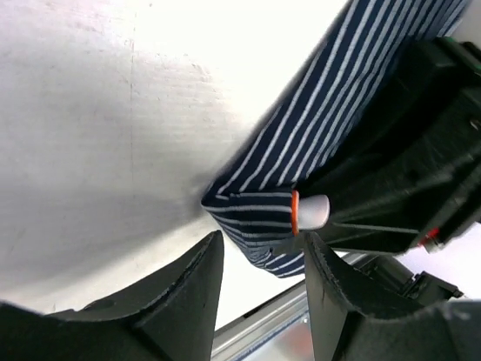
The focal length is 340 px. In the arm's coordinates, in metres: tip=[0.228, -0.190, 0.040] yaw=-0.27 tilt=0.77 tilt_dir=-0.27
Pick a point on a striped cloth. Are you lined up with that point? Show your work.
Striped cloth: pixel (302, 133)
Where the gripper would land if it went straight down: (239, 214)
Gap right in the picture ≈ 0.039 m
Gap up in the picture ≈ 0.025 m
Picture right, in the arm's axes = (cos(yaw), sin(yaw)) = (cos(-0.27), sin(-0.27)) = (0.964, -0.267)
Picture up, in the arm's axes = (-sin(yaw), cos(yaw)) = (0.267, 0.964)
Move = gap right × picture right + gap up × picture up = 0.039 × (0.964, -0.267) + 0.025 × (0.267, 0.964) = (0.044, 0.014) m
Target = tip + move = (0.228, -0.190) + (0.044, 0.014) = (0.272, -0.176) m
Distance to move = √(0.044² + 0.014²) = 0.046 m
Lined up (within 0.02 m)? 0.046 ≥ 0.02, so no
